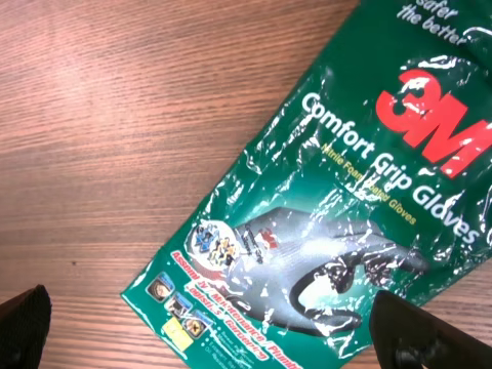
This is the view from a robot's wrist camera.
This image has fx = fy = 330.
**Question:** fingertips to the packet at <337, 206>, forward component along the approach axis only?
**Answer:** roughly 0.091 metres

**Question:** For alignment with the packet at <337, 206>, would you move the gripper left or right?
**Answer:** right

